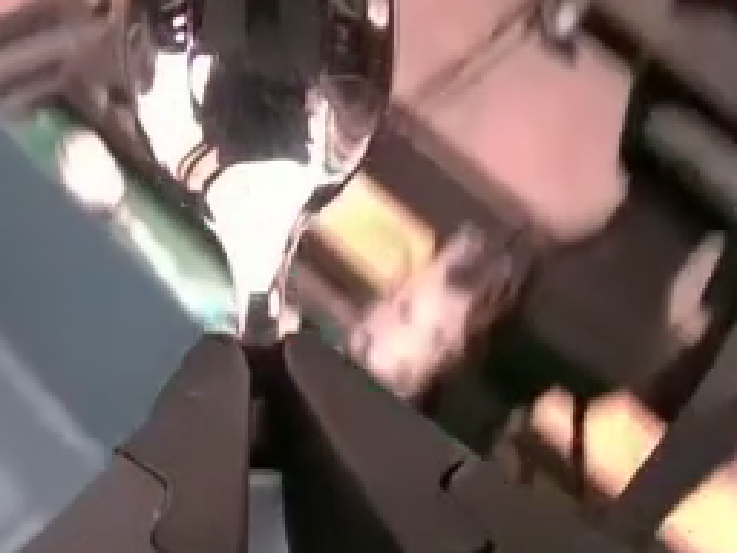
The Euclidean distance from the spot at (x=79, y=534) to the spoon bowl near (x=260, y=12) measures 2.5 in.
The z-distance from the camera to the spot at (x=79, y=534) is 2.4 in.
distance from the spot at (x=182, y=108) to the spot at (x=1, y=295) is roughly 17.2 in
